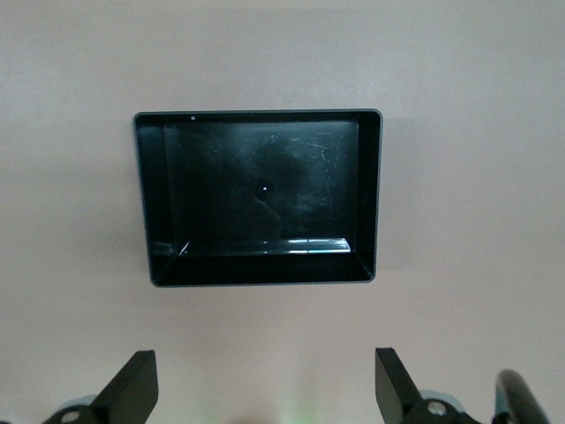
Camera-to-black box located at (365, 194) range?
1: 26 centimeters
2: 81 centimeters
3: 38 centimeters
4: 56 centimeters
4

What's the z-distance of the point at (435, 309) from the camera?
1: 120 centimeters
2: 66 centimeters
2

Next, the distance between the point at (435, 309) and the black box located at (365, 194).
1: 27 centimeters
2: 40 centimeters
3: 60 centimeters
1

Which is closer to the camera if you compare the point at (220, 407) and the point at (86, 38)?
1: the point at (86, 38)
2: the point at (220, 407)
1

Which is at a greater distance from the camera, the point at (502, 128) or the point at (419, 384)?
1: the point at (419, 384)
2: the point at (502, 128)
1

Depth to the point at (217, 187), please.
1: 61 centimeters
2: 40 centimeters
1

